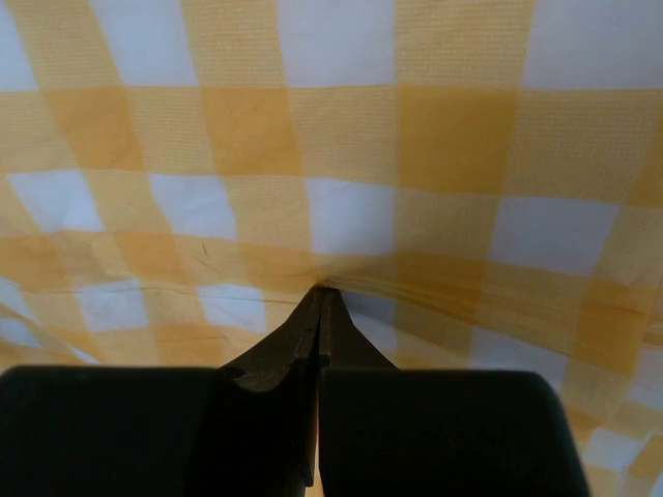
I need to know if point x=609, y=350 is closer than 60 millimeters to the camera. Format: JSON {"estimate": false}
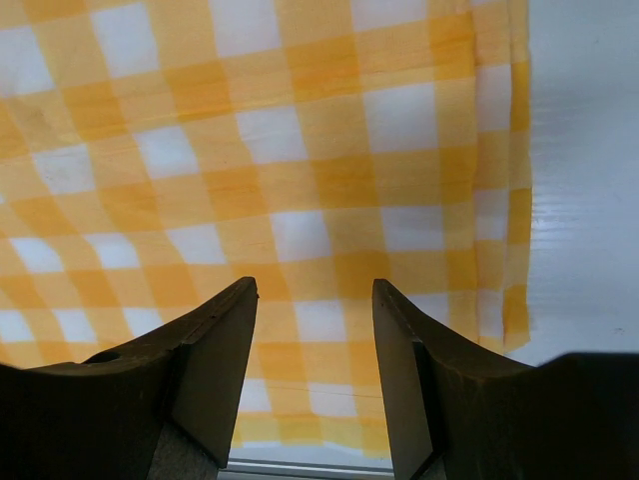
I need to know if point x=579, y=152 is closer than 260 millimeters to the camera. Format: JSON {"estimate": true}
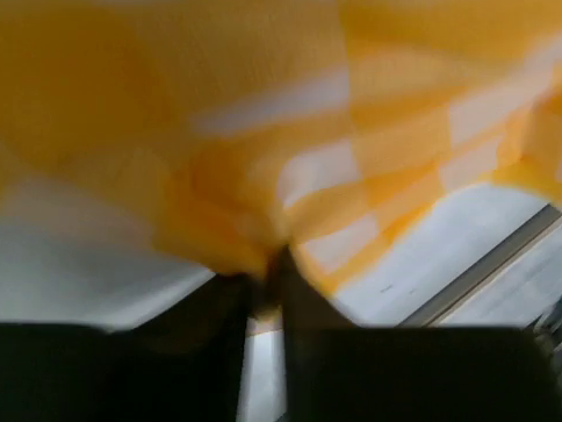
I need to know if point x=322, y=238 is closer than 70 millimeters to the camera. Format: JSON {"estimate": false}
